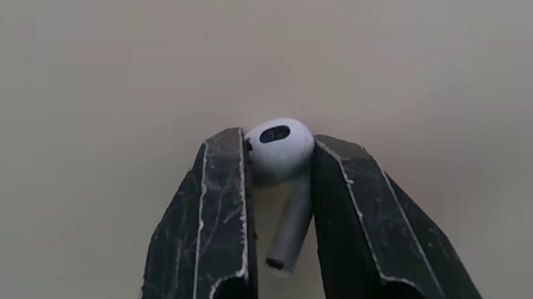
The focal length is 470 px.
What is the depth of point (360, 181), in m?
0.074
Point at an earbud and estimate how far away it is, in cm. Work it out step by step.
Position in the image: (279, 144)
Edge pixels: (276, 120), (299, 255)
Span in the image = sqrt((299 - 276)^2 + (255 - 120)^2) = 137 px
Physical span ≈ 2.7 cm
Depth = focal length * physical span / span in the image = 470 * 2.7 / 137 = 9.3 cm
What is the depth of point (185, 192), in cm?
7.1
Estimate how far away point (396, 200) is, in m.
0.071
